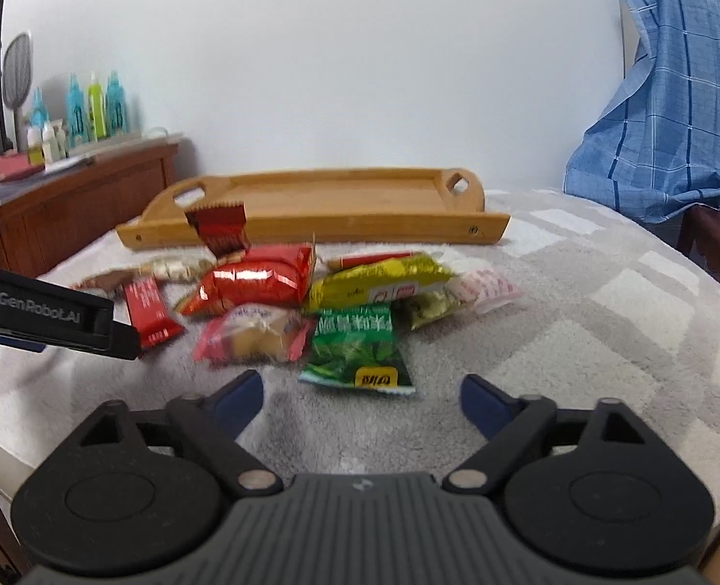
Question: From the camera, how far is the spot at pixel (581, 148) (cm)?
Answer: 61.5 centimetres

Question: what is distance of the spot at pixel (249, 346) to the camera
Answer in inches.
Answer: 7.1 inches

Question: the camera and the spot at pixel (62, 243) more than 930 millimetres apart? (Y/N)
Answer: N

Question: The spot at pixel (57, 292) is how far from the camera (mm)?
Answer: 100 millimetres

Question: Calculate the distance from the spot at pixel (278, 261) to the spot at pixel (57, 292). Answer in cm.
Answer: 13.0 centimetres

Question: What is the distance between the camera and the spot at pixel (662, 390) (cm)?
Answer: 14.6 centimetres

